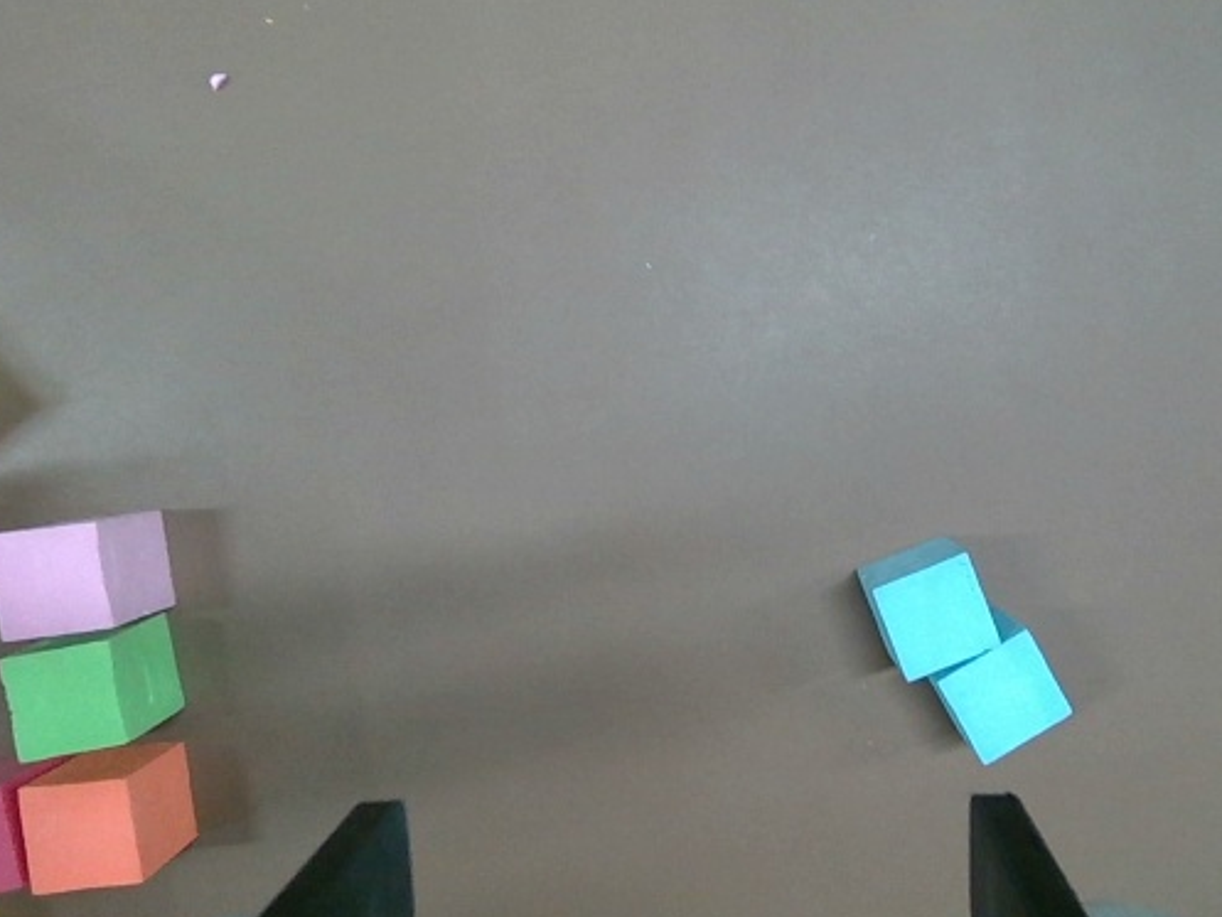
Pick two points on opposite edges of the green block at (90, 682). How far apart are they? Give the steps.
Actual size ≈ 6.2 cm
Edge pixels: (79, 636), (107, 746)
Size in pixels = sqrt((107 - 79)^2 + (746 - 636)^2) = 114 px
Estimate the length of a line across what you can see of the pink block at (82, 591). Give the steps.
Actual size ≈ 5.7 cm
Edge pixels: (73, 525), (88, 629)
Size in pixels = sqrt((88 - 73)^2 + (629 - 525)^2) = 105 px
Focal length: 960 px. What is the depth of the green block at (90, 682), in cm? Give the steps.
Depth = focal length * actual size / size in pixels = 960 * 6.2 / 114 = 52.2 cm
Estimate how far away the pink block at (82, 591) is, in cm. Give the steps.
Depth = focal length * actual size / size in pixels = 960 * 5.7 / 105 = 52.1 cm
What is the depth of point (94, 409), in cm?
56.3
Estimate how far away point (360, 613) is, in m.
0.581
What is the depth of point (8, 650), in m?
0.573
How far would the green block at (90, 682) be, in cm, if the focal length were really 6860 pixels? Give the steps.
Depth = focal length * actual size / size in pixels = 6860 * 6.2 / 114 = 373.1 cm
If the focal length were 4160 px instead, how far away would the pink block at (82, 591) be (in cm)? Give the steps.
Depth = focal length * actual size / size in pixels = 4160 * 5.7 / 105 = 225.8 cm
